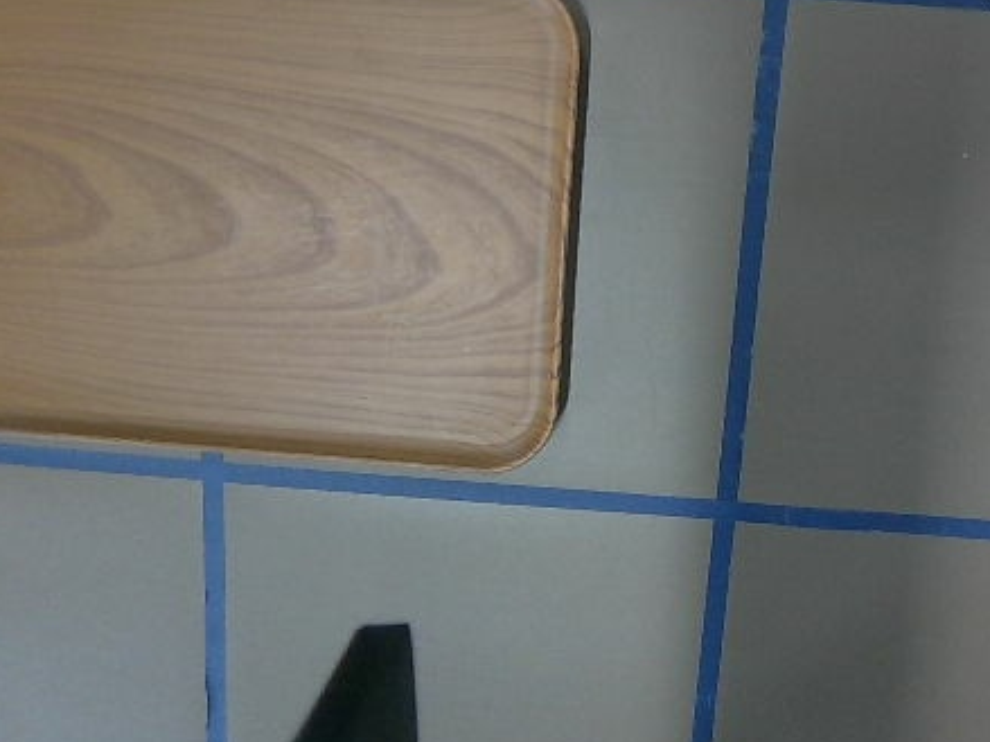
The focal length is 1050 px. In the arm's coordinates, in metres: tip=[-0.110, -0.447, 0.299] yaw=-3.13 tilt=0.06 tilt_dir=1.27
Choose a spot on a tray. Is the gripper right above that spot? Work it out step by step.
Tray: at (244, 195)
Spot straight below the gripper: (689, 278)
Gap right in the picture: about -0.198 m
Gap up in the picture: about 0.043 m
Picture right, in the arm's axes = (cos(yaw), sin(yaw)) = (cos(-3.13), sin(-3.13)) = (-1.000, -0.012)
Picture up, in the arm's axes = (-sin(yaw), cos(yaw)) = (0.012, -1.000)
Move = gap right * picture right + gap up * picture up = -0.198 * (-1.000, -0.012) + 0.043 * (0.012, -1.000) = (0.199, -0.041) m
Target = tip + move = (-0.110, -0.447) + (0.199, -0.041) = (0.089, -0.488) m
Length of the move = sqrt(0.199^2 + (-0.041)^2) = 0.203 m
Lined up (within 0.02 m)? 0.203 >= 0.02, so no
